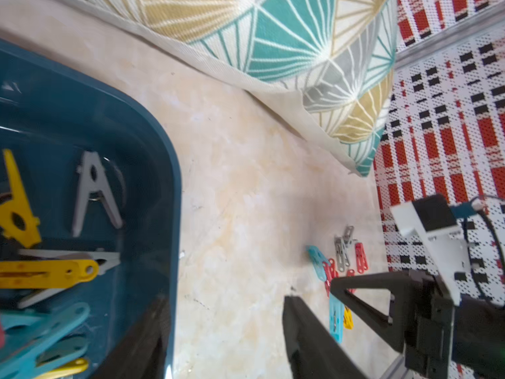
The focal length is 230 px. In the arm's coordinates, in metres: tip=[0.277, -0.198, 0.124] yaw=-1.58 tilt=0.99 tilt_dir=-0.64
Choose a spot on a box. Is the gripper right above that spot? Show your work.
Box: at (123, 122)
Spot straight below the gripper: (161, 290)
Offset right in the image ~ -0.033 m
Offset up in the image ~ 0.096 m
Image right, in the arm's axes = (cos(yaw), sin(yaw)) = (cos(-1.58), sin(-1.58)) = (-0.009, -1.000)
Image up, in the arm's axes = (-sin(yaw), cos(yaw)) = (1.000, -0.009)
Move = offset right * image right + offset up * image up = -0.033 * (-0.009, -1.000) + 0.096 * (1.000, -0.009) = (0.096, 0.032) m
Goal = tip + move = (0.277, -0.198) + (0.096, 0.032) = (0.373, -0.166) m
Distance to move = sqrt(0.096**2 + 0.032**2) = 0.101 m
Lined up (within 0.02 m)? 0.101 >= 0.02, so no
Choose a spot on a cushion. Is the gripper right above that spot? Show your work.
Cushion: at (283, 35)
Spot straight below the gripper: (161, 290)
Offset right in the image ~ 0.049 m
Offset up in the image ~ 0.163 m
Image right, in the arm's axes = (cos(yaw), sin(yaw)) = (cos(-1.58), sin(-1.58)) = (-0.009, -1.000)
Image up, in the arm's axes = (-sin(yaw), cos(yaw)) = (1.000, -0.009)
Move = offset right * image right + offset up * image up = 0.049 * (-0.009, -1.000) + 0.163 * (1.000, -0.009) = (0.163, -0.050) m
Goal = tip + move = (0.277, -0.198) + (0.163, -0.050) = (0.440, -0.248) m
Distance to move = sqrt(0.163**2 + (-0.050)**2) = 0.170 m
Lined up (within 0.02 m)? 0.170 >= 0.02, so no
